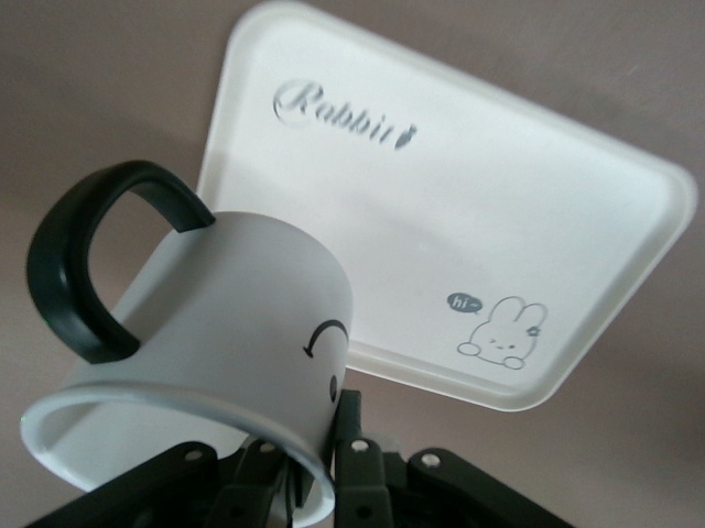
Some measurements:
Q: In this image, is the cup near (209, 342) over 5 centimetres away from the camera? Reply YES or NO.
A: YES
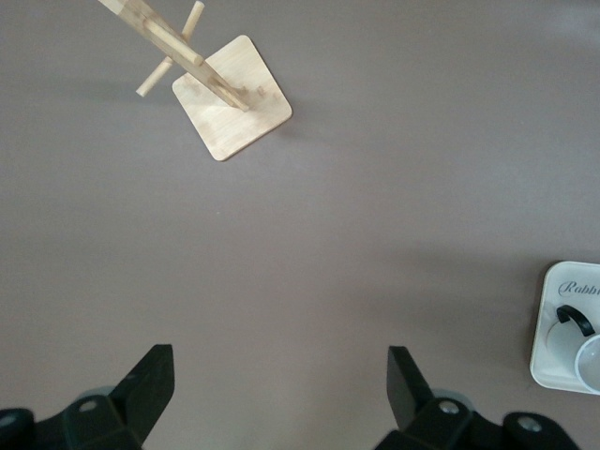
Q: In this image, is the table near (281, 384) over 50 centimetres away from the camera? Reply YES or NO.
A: YES
